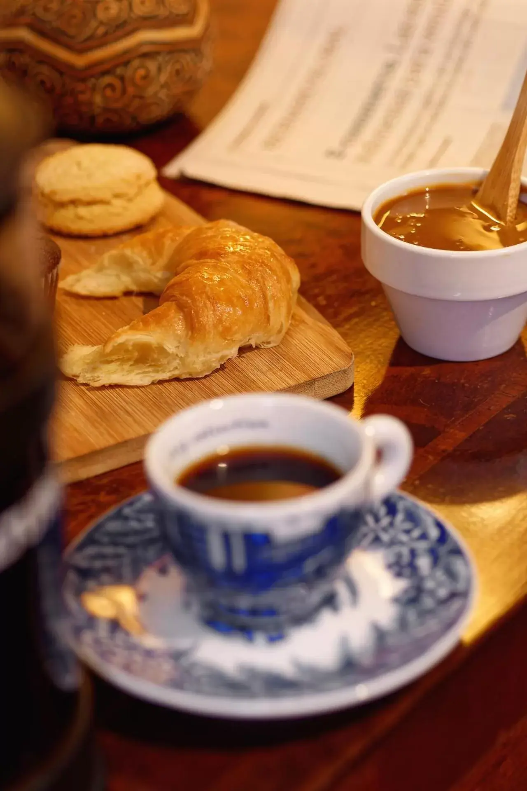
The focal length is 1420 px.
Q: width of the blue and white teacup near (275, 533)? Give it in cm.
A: 7.6
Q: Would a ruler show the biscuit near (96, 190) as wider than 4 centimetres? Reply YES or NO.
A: YES
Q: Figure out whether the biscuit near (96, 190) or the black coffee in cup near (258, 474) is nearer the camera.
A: black coffee in cup
